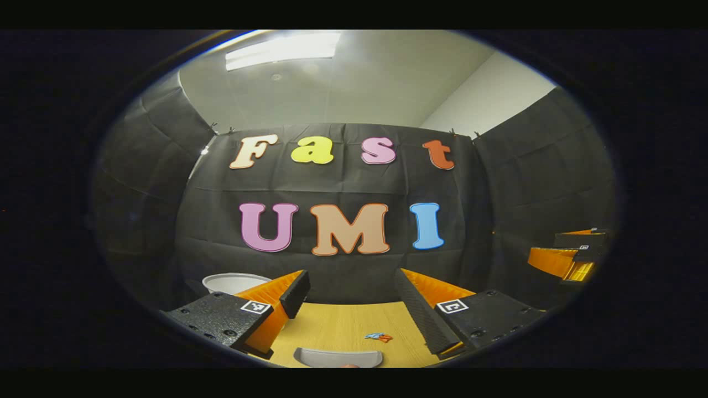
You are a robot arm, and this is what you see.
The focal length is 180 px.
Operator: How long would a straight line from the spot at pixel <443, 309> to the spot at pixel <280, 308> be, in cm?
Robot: Just about 8.7 cm.
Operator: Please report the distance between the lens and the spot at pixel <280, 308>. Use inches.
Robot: About 3.1 in.
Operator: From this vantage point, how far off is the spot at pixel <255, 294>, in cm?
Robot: It's about 7.8 cm away.
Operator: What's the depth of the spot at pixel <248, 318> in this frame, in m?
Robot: I'd estimate 0.050 m.
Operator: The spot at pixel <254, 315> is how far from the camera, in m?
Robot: Somewhere near 0.053 m.
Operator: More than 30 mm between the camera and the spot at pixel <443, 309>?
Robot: yep
